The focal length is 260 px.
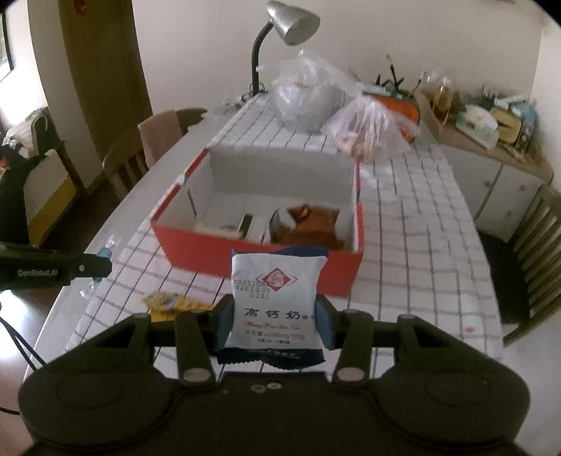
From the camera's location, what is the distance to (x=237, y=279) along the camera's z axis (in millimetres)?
142

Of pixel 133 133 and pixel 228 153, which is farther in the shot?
pixel 133 133

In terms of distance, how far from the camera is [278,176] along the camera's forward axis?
48.0 centimetres

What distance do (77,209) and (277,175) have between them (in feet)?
6.701

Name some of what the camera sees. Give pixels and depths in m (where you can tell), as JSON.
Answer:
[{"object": "desk lamp", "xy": [290, 21], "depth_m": 0.547}, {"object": "brown packet", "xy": [311, 224], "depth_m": 0.355}, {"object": "cluttered sideboard", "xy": [491, 140]}, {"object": "yellow snack wrapper", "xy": [172, 301], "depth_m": 0.347}, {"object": "checked tablecloth", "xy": [414, 245], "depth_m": 0.421}]

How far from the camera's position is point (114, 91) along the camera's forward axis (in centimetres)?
182.6

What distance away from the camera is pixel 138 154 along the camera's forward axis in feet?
2.669

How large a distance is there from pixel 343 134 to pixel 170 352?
1.951 ft

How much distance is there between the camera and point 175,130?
0.852m

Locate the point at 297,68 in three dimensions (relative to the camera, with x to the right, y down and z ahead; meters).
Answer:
(0.061, -0.492, 0.637)

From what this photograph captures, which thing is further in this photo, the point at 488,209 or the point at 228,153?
the point at 488,209

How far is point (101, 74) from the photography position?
1.590m

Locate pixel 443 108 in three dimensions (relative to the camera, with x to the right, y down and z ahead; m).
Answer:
(0.583, -0.453, 0.685)

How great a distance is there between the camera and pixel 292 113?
681 millimetres

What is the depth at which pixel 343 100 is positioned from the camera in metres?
0.650

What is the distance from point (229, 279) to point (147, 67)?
122.1cm

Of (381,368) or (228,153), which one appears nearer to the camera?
(381,368)

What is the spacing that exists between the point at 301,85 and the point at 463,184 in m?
0.652
